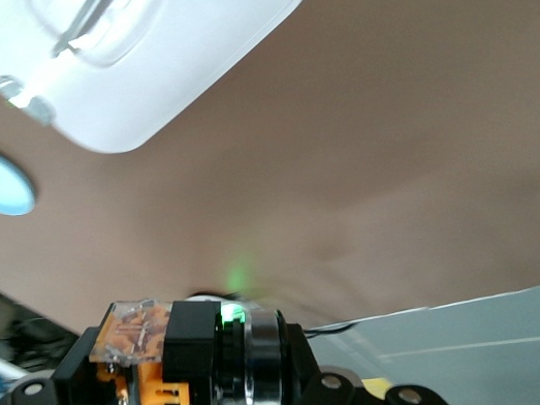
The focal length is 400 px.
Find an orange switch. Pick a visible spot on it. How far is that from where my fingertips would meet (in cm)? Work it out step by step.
Where the fingertips would meet: at (192, 340), depth ≈ 16.4 cm
Orange switch: at (151, 392), depth ≈ 12.5 cm
Ahead = object depth - fingertip depth = 12.5 - 16.4 = -3.9 cm
Right of the fingertips ≈ -1.1 cm
Down from the fingertips ≈ 0.3 cm
Total distance = sqrt(ahead^2 + right^2 + down^2) = sqrt((-3.9)^2 + (-1.1)^2 + 0.3^2) = 4.1 cm
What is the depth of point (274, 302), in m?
0.923
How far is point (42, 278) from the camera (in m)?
1.131
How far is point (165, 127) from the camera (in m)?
0.613
